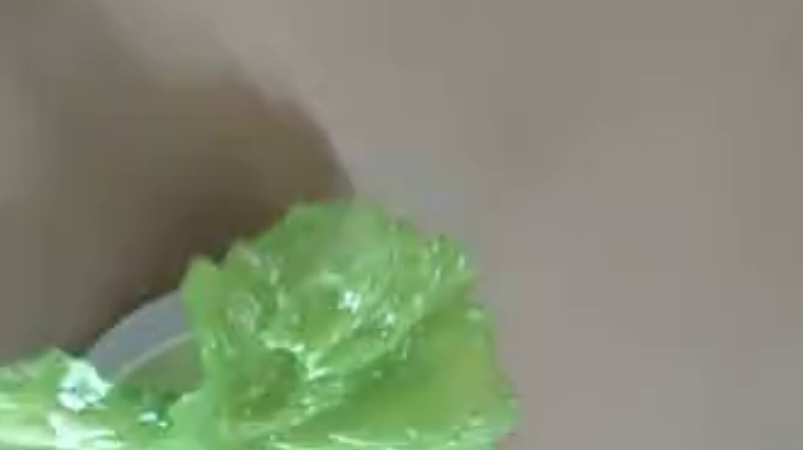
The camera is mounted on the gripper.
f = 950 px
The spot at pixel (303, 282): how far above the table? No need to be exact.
77mm
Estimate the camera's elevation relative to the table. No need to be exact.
243mm
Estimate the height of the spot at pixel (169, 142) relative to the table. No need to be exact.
0mm
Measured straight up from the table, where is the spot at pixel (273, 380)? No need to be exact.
85mm
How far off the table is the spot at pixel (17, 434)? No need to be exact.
71mm
